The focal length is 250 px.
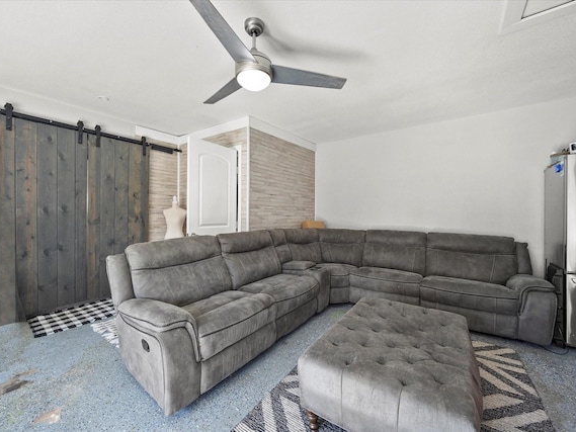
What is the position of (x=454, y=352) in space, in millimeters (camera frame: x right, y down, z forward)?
(910, 754, 1441)

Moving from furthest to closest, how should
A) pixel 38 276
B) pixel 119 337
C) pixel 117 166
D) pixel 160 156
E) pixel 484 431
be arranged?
1. pixel 160 156
2. pixel 117 166
3. pixel 38 276
4. pixel 119 337
5. pixel 484 431

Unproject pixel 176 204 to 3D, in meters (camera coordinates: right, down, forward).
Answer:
(-1.65, -0.16, 3.67)

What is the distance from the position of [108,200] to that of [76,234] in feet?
1.81

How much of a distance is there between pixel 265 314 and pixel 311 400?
0.74 metres

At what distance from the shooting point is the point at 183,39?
72.9 inches

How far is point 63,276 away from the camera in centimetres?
294

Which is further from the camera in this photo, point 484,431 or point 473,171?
point 473,171

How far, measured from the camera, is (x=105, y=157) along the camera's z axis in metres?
3.27

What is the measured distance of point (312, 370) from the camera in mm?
1322

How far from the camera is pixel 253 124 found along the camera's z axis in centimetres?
354

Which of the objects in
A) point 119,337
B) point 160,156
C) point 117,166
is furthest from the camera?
point 160,156

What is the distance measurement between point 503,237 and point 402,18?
9.04 feet

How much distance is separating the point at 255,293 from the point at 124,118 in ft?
10.2

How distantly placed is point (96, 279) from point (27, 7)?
9.46 feet

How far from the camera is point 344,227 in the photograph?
14.8ft

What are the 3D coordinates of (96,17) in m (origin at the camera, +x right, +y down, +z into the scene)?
(-1.26, -1.30, 1.62)

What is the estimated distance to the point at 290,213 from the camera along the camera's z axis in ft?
14.1

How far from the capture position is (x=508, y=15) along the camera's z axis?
1677 mm

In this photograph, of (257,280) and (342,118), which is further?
(342,118)

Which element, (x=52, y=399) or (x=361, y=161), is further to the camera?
(x=361, y=161)

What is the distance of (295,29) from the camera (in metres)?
1.77

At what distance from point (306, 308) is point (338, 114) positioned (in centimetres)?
247
